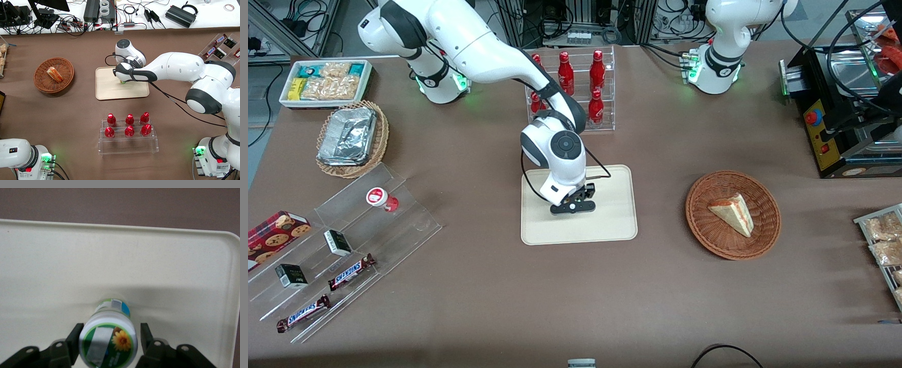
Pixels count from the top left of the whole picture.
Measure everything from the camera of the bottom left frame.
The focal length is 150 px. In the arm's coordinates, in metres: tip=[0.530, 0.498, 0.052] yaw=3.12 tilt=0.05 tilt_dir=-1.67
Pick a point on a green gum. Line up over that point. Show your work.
Green gum: pixel (108, 345)
Where the gripper would land: (112, 327)
Gap right in the image ≈ -0.001 m
Gap up in the image ≈ -0.004 m
Image right, in the arm's axes = (cos(yaw), sin(yaw)) = (cos(3.12), sin(3.12)) = (-1.000, 0.022)
Image up, in the arm's axes = (-sin(yaw), cos(yaw)) = (-0.022, -1.000)
Move = gap right * image right + gap up * image up = -0.001 * (-1.000, 0.022) + (-0.004) * (-0.022, -1.000) = (0.001, 0.004) m
Goal = tip + move = (0.530, 0.498) + (0.001, 0.004) = (0.531, 0.502) m
Length of the move = sqrt(0.001^2 + 0.004^2) = 0.004 m
Already lined up (within 0.02 m)? 0.004 < 0.02, so yes
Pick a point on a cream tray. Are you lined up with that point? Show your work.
Cream tray: pixel (56, 255)
Where the gripper would land: (112, 327)
Gap right in the image ≈ -0.081 m
Gap up in the image ≈ 0.082 m
Image right, in the arm's axes = (cos(yaw), sin(yaw)) = (cos(3.12), sin(3.12)) = (-1.000, 0.022)
Image up, in the arm's axes = (-sin(yaw), cos(yaw)) = (-0.022, -1.000)
Move = gap right * image right + gap up * image up = -0.081 * (-1.000, 0.022) + 0.082 * (-0.022, -1.000) = (0.079, -0.084) m
Goal = tip + move = (0.530, 0.498) + (0.079, -0.084) = (0.609, 0.414) m
Length of the move = sqrt(0.079^2 + (-0.084)^2) = 0.115 m
Lined up (within 0.02 m)? 0.115 >= 0.02, so no
